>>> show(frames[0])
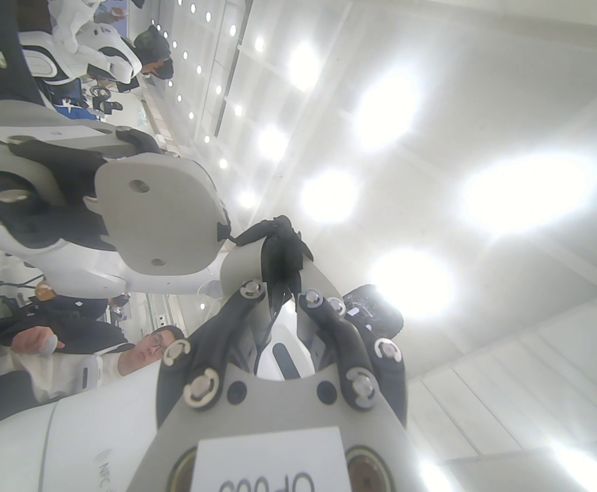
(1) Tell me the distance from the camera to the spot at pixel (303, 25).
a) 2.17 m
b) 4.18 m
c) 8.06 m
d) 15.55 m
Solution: b
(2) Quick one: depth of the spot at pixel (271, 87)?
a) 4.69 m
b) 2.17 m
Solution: a
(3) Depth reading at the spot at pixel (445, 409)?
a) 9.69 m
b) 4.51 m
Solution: b
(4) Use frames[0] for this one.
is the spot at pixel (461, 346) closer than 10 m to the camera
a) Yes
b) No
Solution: a
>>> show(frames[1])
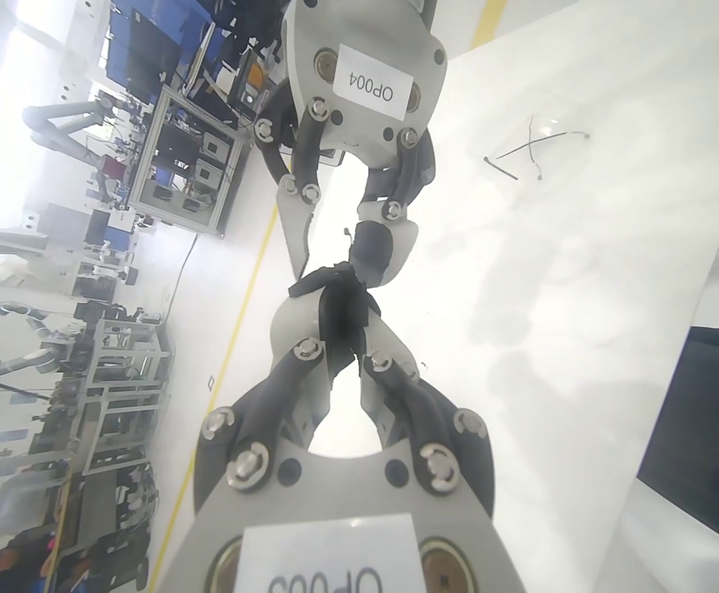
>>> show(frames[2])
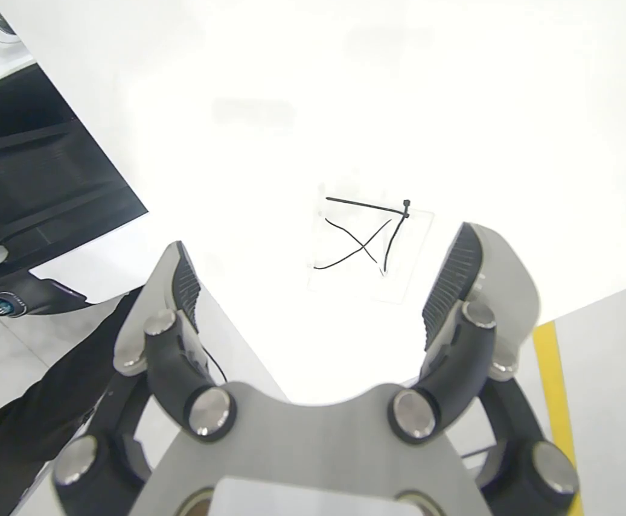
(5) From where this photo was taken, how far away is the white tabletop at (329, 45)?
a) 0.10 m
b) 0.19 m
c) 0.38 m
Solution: b
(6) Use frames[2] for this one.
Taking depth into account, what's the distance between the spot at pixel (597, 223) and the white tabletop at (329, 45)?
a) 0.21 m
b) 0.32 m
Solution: b
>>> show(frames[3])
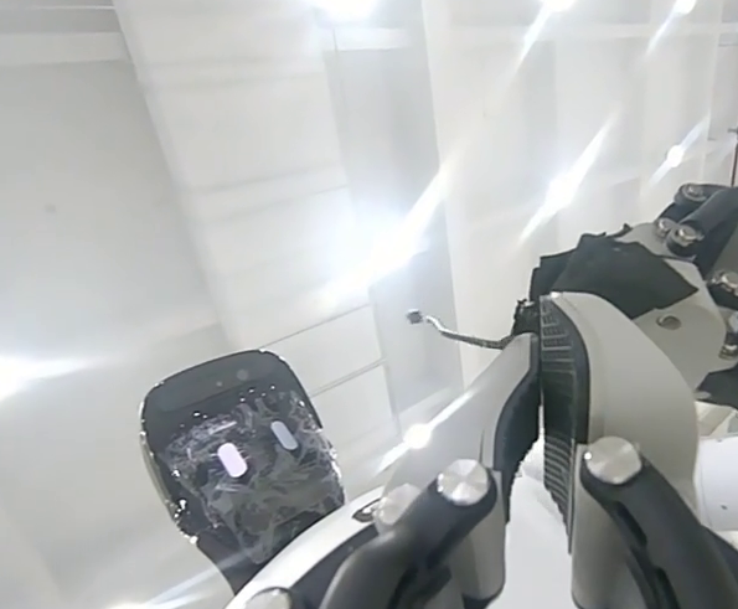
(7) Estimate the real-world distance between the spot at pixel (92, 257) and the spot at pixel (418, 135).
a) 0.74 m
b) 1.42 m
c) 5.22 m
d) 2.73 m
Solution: d
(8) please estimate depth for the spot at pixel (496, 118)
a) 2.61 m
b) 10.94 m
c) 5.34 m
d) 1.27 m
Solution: c
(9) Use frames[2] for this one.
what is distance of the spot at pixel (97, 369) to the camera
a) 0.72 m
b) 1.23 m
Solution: a
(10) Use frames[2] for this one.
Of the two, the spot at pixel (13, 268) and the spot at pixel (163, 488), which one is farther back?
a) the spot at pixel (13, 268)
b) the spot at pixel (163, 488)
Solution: a
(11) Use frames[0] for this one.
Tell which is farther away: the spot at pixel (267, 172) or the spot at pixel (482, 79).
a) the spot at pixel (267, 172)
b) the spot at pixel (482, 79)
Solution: a
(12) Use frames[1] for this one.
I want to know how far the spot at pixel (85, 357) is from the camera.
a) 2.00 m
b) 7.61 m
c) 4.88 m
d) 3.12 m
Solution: d
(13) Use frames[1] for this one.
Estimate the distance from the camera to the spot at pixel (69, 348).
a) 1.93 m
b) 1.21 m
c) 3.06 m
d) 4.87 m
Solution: c
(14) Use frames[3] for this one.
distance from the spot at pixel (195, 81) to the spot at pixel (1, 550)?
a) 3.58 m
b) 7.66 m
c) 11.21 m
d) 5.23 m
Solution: a
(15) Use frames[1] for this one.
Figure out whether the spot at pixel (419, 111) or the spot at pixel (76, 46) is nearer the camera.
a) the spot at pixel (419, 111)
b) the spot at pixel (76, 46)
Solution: a
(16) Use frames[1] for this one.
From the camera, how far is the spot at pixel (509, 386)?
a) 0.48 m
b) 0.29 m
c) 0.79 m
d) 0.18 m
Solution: b
